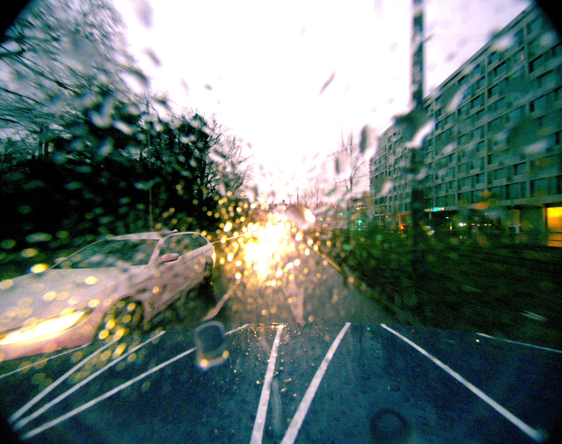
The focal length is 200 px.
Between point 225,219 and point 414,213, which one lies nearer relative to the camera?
point 225,219

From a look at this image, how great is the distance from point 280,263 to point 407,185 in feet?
202

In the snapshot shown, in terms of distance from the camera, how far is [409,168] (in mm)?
55015

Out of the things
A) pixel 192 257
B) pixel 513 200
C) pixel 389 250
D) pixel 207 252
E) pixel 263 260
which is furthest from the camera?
pixel 513 200

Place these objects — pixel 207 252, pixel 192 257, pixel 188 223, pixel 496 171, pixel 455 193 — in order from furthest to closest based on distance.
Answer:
pixel 455 193 → pixel 496 171 → pixel 188 223 → pixel 207 252 → pixel 192 257

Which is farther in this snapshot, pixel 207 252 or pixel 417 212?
pixel 417 212

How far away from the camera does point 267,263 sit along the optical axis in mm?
8444

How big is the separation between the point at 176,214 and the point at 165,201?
121 cm

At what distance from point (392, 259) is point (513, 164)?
39089mm

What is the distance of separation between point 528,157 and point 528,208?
25.8ft

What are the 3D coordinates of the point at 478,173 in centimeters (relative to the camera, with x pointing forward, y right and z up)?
(3541, 3531, 904)

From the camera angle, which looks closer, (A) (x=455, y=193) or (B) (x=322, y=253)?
(B) (x=322, y=253)

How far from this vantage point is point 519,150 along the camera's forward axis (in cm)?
2929

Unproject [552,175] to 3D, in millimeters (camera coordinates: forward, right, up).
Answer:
(25733, 35286, 6272)

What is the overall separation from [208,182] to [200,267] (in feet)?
82.4

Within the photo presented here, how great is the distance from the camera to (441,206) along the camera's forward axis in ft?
146

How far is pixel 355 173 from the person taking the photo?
9645 millimetres

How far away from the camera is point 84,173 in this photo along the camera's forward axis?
8957mm

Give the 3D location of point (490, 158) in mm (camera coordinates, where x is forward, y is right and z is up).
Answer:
(33966, 35944, 11249)

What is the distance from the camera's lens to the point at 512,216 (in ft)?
80.9

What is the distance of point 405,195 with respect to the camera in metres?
57.0

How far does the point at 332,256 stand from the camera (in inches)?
357

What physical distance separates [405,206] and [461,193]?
57.3 ft
